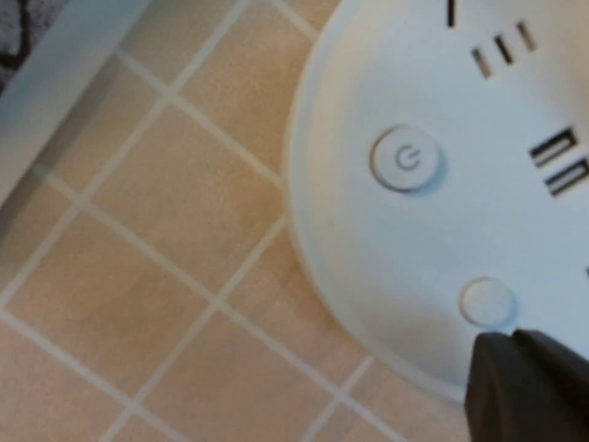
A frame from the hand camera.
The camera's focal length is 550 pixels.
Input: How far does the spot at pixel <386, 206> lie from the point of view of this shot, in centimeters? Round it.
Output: 13 centimeters
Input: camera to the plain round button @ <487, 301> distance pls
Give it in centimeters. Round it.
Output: 13 centimeters
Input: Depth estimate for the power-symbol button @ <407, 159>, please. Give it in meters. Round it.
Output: 0.13 meters
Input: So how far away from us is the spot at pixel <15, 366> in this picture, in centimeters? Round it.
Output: 16 centimeters
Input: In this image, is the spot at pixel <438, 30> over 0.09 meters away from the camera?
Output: yes
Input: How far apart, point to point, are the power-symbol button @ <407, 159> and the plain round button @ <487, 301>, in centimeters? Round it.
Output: 4 centimeters
